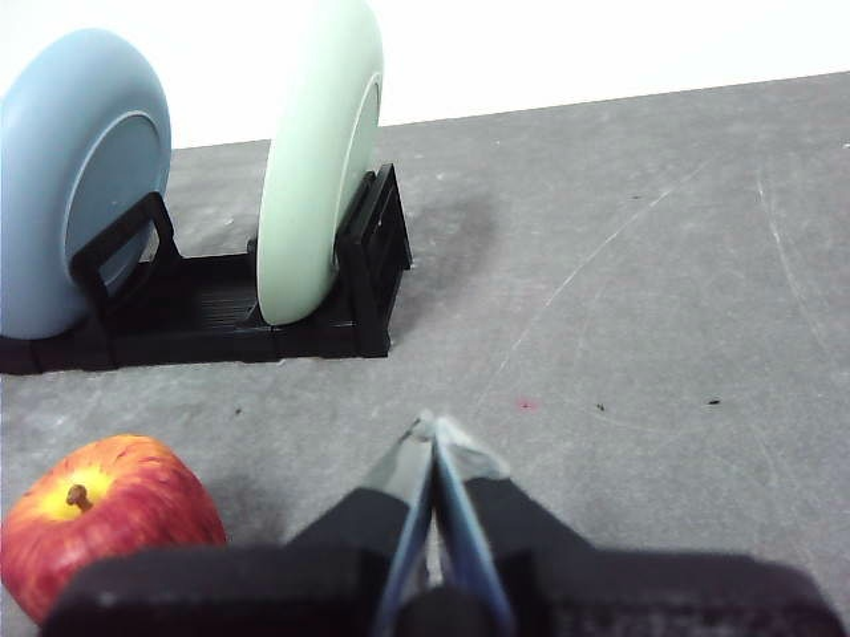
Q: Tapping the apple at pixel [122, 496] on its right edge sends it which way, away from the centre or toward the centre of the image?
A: away from the centre
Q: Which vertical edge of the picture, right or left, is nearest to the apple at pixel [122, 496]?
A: left
